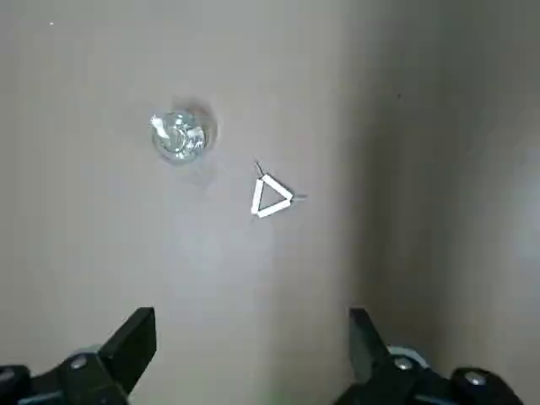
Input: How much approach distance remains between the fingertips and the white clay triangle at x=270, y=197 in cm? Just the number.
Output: 38.1
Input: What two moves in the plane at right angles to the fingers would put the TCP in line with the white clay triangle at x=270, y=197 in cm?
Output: 0.0 to the right and 1.8 up
